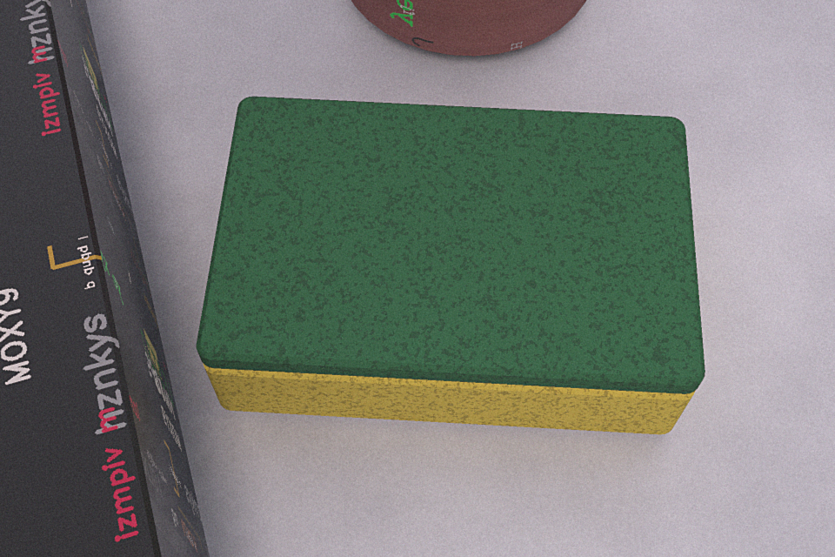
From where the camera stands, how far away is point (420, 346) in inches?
7.60

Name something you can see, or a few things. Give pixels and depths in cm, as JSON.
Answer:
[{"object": "sponge", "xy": [455, 266], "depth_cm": 20.1}]

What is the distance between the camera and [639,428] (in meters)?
0.21

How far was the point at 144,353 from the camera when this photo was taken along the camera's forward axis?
0.620ft

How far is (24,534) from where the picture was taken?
145 millimetres

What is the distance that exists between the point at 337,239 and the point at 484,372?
0.129 feet

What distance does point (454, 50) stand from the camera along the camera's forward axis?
254mm

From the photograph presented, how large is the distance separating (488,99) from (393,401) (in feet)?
0.29

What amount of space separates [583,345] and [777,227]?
0.07 m

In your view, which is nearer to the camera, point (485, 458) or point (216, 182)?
point (485, 458)

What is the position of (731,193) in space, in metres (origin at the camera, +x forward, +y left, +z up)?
(0.244, -0.073, 0.020)

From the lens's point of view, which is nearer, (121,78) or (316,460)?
(316,460)

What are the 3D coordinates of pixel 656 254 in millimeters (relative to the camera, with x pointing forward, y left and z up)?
(203, -46, 5)

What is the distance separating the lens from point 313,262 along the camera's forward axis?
201mm

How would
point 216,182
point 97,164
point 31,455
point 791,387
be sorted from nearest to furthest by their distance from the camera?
point 31,455 < point 97,164 < point 791,387 < point 216,182

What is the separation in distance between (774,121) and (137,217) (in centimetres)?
15.4

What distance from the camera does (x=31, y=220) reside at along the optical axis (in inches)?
6.69

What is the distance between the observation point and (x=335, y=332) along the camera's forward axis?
194 millimetres
